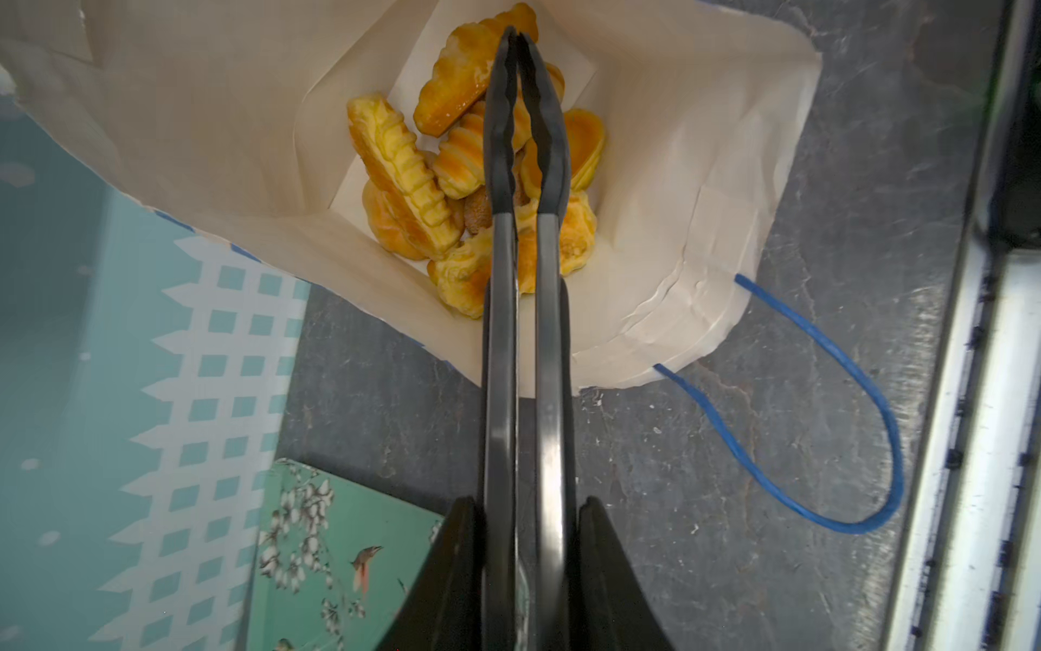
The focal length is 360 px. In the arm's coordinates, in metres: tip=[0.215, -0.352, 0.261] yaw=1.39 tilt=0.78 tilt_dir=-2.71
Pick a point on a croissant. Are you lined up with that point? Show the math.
Croissant: pixel (457, 84)
Spot straight below the gripper: (524, 525)
Gap right in the image ≈ -0.108 m
Gap up in the image ≈ 0.231 m
Image right, in the arm's axes = (cos(yaw), sin(yaw)) = (cos(1.39), sin(1.39)) = (0.180, 0.984)
Image up, in the arm's axes = (-sin(yaw), cos(yaw)) = (-0.984, 0.180)
Move = gap right × image right + gap up × image up = -0.108 × (0.180, 0.984) + 0.231 × (-0.984, 0.180) = (-0.247, -0.065) m
Goal = tip + move = (0.215, -0.352) + (-0.247, -0.065) = (-0.032, -0.417) m
Length of the move = √((-0.247)² + (-0.065)²) = 0.255 m
Lined up (within 0.02 m)? 0.255 ≥ 0.02, so no
